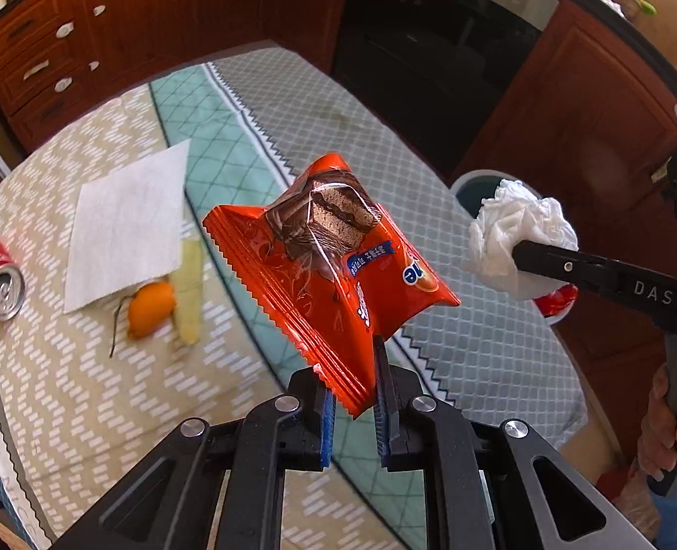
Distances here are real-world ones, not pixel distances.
direct distance the spot at [315, 411]–the spot at [211, 91]: 0.386m.
distance from camera to the spot at [92, 282]: 0.199m.
dist the spot at [420, 425] to the spot at [330, 505]: 0.157m.
foreground pick, the spot at [420, 425] vs the spot at [198, 395]: The spot at [420, 425].
